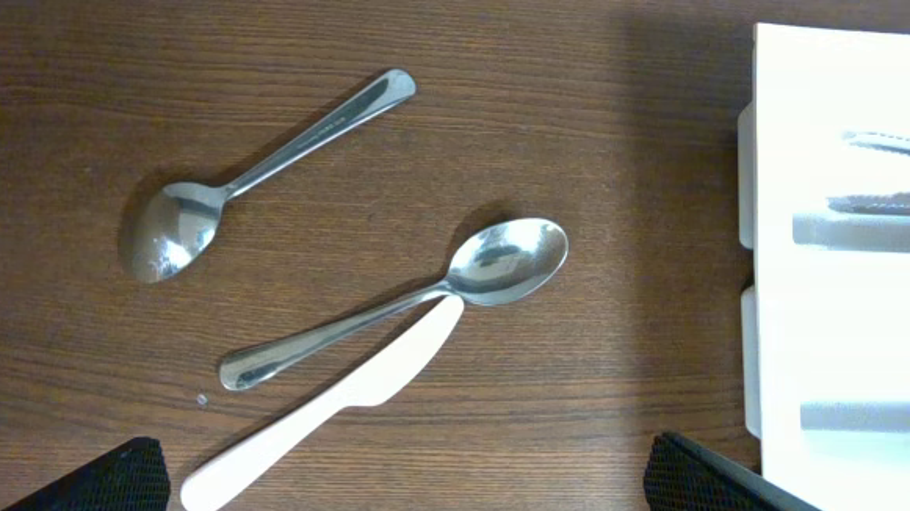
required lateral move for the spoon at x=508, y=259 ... right
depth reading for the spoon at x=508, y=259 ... 278 millimeters
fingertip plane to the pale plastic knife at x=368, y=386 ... 148 millimeters
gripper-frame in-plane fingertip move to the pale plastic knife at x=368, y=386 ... 22 millimeters to the left, 95 millimeters down
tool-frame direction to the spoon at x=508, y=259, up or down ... down
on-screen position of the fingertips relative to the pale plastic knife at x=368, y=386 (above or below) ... below
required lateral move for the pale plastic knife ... left
